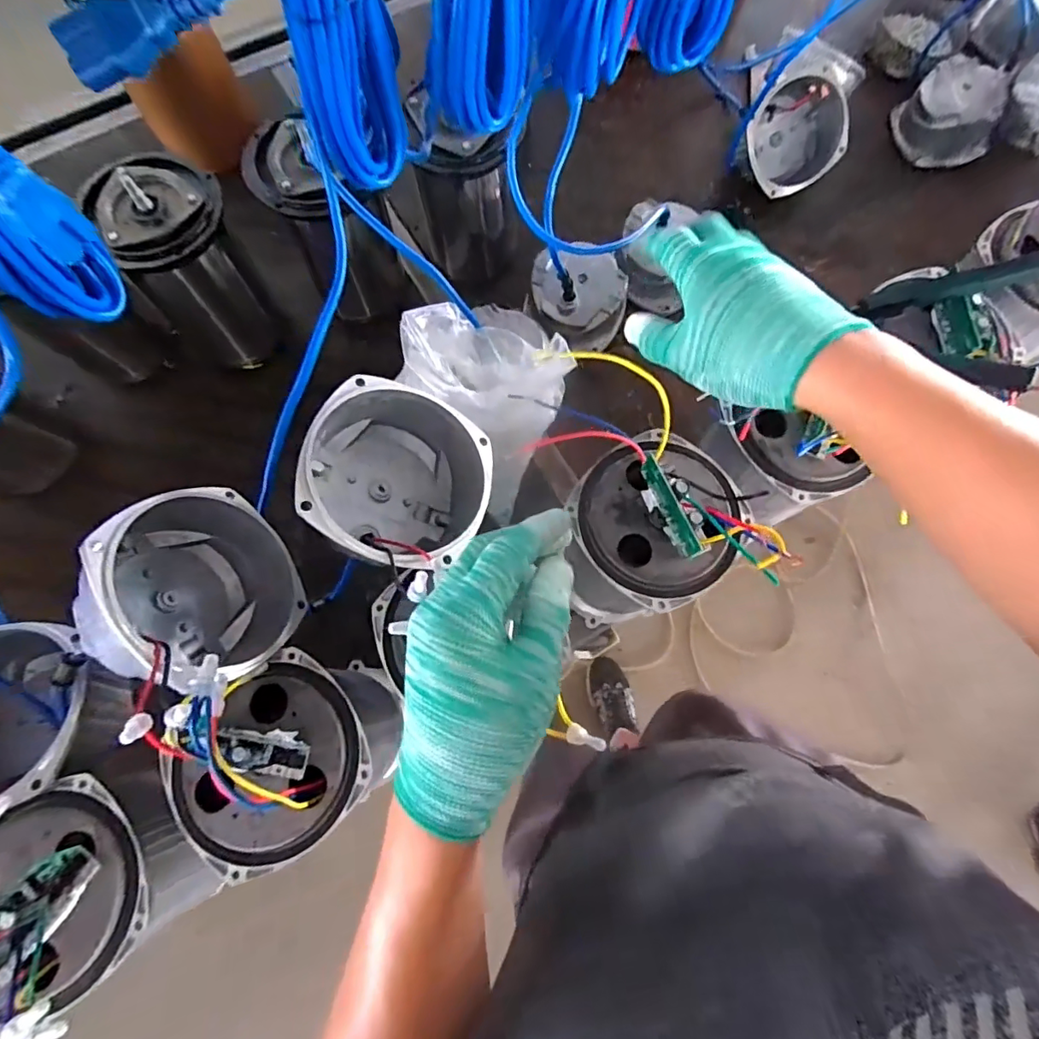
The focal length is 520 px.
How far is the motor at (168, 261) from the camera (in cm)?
61.7
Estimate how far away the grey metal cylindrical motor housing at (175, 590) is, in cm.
38.1
